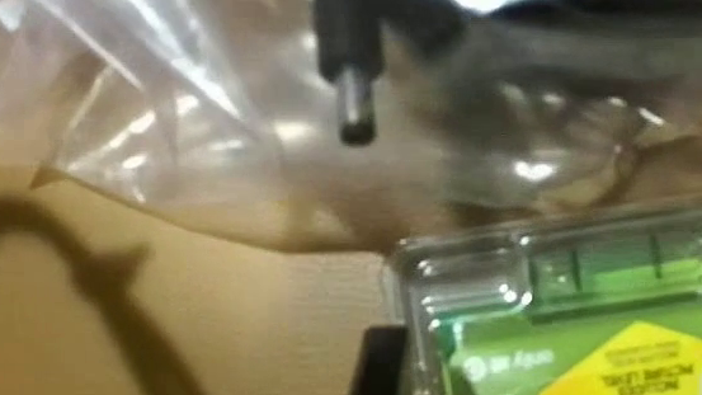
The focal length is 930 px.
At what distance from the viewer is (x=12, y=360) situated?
24.0 cm

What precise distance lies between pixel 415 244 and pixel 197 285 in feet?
0.181

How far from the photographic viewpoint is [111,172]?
9.22 inches

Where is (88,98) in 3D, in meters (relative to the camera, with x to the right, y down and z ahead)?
(-0.061, -0.023, 0.235)

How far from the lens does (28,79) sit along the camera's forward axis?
9.45 inches

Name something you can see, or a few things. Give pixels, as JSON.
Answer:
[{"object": "packet", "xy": [625, 388]}, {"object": "clear bag", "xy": [466, 107]}, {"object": "black plug", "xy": [348, 31]}]

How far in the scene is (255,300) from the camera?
0.717ft

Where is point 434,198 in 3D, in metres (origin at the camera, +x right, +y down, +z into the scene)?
(0.019, 0.000, 0.207)

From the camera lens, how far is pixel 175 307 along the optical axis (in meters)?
0.226

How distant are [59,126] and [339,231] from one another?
0.246ft

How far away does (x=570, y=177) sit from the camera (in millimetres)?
195

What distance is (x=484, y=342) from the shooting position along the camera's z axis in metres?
0.168

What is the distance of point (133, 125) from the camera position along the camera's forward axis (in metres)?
0.231

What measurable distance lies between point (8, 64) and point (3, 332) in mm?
64

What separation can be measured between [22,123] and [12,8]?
0.097 feet
